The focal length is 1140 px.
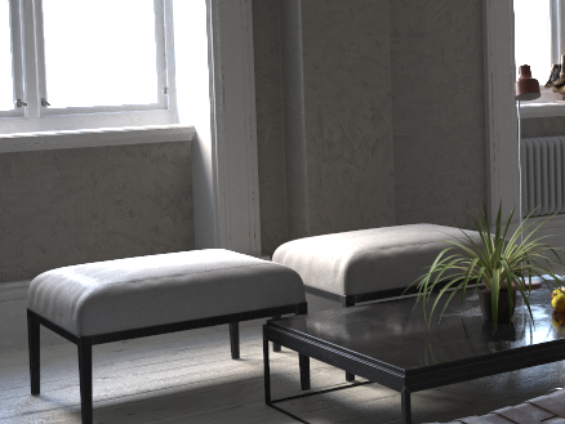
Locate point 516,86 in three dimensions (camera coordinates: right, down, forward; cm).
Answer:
(85, -45, 407)

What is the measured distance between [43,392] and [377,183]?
181 centimetres

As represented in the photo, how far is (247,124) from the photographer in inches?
200

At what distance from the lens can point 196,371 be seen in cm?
442

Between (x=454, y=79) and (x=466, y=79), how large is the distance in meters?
0.07

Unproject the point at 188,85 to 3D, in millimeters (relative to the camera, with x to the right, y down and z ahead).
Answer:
(-423, -575, 5193)

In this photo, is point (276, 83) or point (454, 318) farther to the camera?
point (276, 83)

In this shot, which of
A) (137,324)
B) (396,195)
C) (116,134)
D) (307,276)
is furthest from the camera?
(396,195)

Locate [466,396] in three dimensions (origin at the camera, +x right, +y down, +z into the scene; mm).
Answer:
(632, 631, 3935)

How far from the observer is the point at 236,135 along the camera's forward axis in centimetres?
506

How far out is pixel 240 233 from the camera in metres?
5.12

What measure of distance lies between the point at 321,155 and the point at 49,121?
1.20 meters

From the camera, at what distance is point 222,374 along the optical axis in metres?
4.37

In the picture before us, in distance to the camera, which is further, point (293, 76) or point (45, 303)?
point (293, 76)

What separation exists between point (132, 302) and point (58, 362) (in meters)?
1.04

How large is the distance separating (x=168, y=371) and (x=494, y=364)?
1.54 m

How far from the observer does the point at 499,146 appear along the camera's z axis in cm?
578

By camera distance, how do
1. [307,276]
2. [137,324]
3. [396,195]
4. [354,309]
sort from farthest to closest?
[396,195]
[307,276]
[354,309]
[137,324]

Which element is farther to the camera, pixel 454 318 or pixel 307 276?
pixel 307 276

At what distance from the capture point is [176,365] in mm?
4537

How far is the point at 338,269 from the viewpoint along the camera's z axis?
13.7 feet

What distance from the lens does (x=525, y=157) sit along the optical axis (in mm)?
6046

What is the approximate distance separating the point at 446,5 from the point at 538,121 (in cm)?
101
